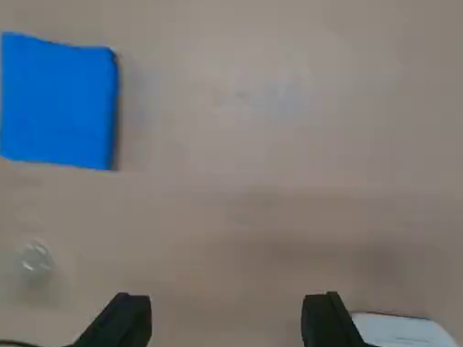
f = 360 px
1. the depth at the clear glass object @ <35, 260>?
Approx. 611 millimeters
